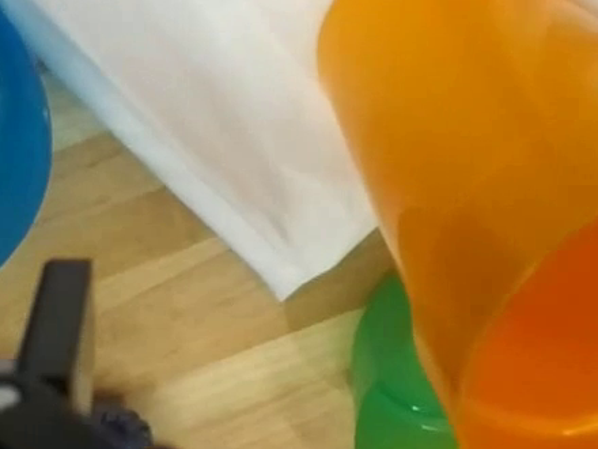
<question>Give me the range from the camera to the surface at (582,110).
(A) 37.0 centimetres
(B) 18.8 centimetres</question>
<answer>B</answer>
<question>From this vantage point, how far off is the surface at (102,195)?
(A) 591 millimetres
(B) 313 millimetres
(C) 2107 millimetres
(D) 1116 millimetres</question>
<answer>B</answer>
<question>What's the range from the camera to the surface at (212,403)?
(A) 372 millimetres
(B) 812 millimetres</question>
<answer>A</answer>
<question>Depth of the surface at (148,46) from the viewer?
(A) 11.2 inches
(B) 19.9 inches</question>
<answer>A</answer>
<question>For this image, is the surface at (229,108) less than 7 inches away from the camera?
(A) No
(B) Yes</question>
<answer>A</answer>
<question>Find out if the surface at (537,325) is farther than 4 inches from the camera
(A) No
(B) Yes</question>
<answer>B</answer>
